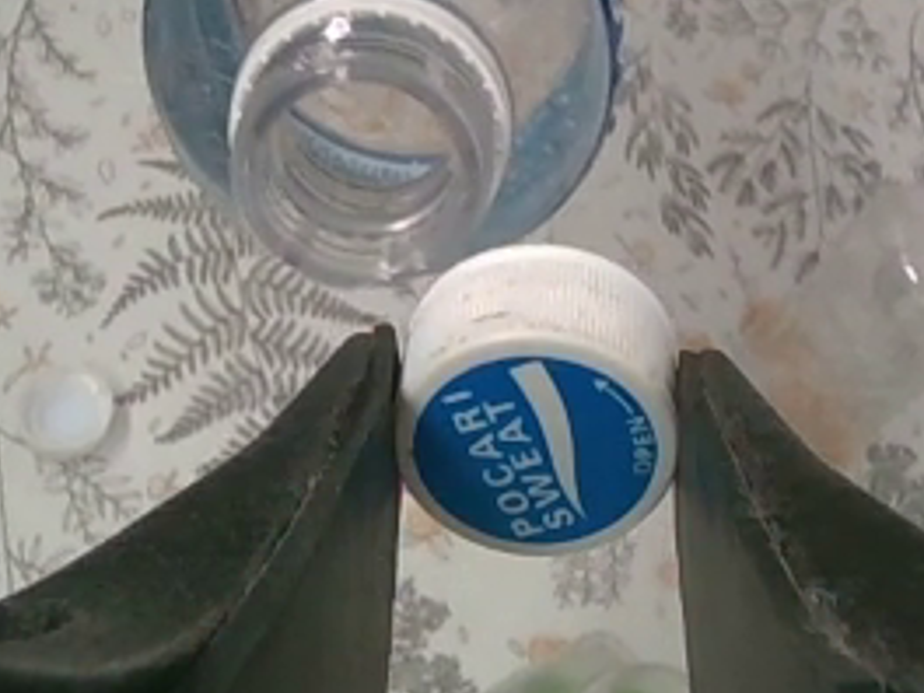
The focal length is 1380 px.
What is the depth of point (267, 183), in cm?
16.6
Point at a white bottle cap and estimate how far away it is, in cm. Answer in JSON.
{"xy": [540, 348], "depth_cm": 13.2}
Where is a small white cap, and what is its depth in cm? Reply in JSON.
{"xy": [68, 407], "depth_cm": 46.5}
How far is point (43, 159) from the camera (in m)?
0.512
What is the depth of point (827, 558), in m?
0.086
